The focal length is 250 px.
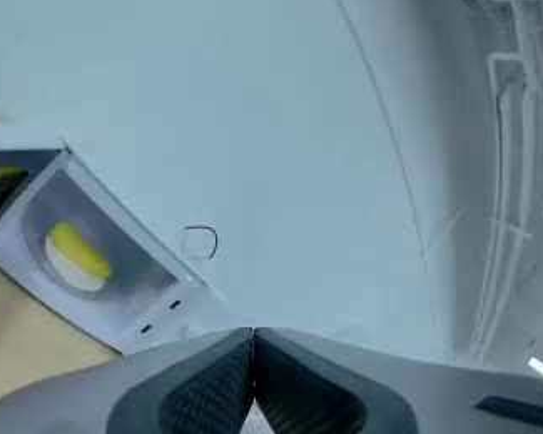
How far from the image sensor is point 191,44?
706 mm

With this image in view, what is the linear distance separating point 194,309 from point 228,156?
629mm

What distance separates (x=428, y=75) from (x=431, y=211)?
0.966 metres

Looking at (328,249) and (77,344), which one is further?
(328,249)

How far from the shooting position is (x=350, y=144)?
3.839ft

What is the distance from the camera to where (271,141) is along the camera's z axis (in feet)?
3.192

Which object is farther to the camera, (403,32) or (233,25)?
(403,32)

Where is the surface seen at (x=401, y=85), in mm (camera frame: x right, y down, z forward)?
(728, -708, 1219)

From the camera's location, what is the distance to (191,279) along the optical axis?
414mm

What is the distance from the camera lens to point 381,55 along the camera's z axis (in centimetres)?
109.1

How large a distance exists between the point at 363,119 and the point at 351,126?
8.5 centimetres

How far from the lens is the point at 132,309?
15.94 inches

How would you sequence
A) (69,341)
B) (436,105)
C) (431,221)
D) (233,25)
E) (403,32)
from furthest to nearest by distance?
(431,221)
(436,105)
(403,32)
(233,25)
(69,341)

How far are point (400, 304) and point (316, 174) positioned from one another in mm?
1541

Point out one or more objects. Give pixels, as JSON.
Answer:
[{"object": "corn", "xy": [79, 252]}]

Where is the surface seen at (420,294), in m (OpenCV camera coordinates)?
(1.368, 0.717, 2.133)

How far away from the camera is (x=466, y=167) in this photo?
74.94 inches

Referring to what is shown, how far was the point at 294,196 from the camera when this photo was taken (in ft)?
3.659
